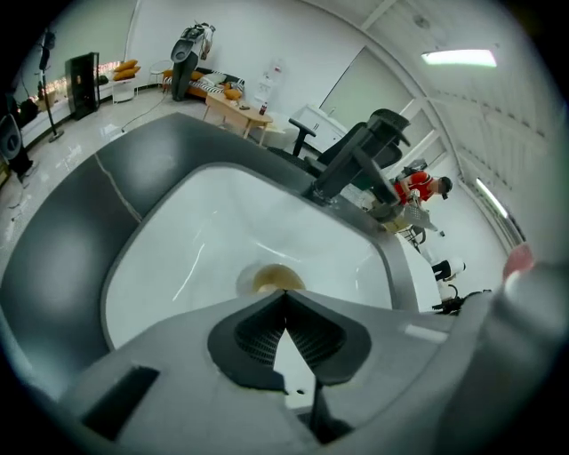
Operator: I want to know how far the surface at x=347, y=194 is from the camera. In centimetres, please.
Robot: 241.6 centimetres.
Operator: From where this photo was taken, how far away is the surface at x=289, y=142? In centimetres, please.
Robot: 206.1 centimetres.
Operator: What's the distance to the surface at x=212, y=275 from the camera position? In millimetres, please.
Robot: 226 millimetres.
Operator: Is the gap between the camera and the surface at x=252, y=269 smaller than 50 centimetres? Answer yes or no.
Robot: Yes.
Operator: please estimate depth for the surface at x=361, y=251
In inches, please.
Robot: 12.0 inches.
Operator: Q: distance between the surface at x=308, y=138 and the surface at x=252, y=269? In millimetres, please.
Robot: 2850 millimetres.
